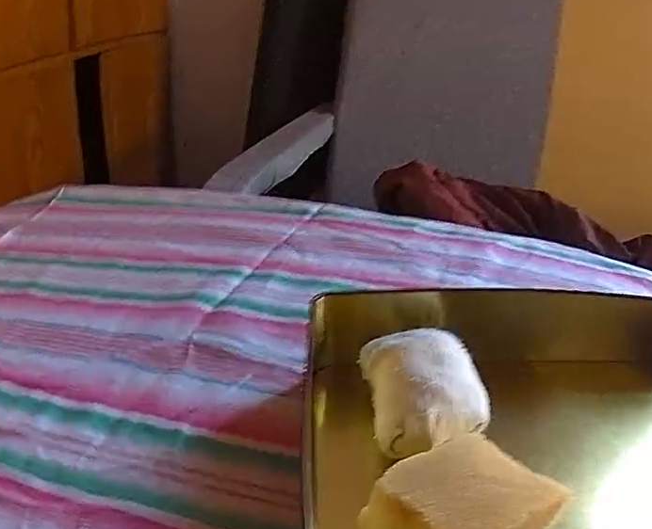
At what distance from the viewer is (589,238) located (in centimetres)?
56.6

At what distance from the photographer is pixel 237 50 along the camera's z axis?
1.332 meters

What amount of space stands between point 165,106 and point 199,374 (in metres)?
1.172

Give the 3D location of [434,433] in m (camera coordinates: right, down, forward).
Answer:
(0.049, 0.076, 0.249)

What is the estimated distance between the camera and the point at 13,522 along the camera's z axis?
9.41 inches

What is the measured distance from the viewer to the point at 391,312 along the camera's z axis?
1.082ft

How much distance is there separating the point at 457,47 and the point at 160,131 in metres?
0.733

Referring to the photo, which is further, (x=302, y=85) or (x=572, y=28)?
(x=302, y=85)

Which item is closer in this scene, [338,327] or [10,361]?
[338,327]

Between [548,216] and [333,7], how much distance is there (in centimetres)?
70.0

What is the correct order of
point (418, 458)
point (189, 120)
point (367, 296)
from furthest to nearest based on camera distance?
point (189, 120), point (367, 296), point (418, 458)

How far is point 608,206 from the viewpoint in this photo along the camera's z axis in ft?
3.097

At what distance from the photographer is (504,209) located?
62.9cm

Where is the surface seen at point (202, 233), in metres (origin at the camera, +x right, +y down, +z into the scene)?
(-0.114, -0.032, 0.532)

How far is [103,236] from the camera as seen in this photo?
54.4 cm

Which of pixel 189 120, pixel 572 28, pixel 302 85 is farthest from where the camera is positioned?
pixel 189 120

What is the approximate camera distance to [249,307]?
410 mm

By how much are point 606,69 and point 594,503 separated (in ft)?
2.895

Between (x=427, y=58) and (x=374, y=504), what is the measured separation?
0.924 meters

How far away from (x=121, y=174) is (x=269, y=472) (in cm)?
107.5

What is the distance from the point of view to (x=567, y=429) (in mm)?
291

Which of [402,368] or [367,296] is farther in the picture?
[367,296]

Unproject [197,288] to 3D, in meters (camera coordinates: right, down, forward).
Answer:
(-0.098, 0.015, 0.440)
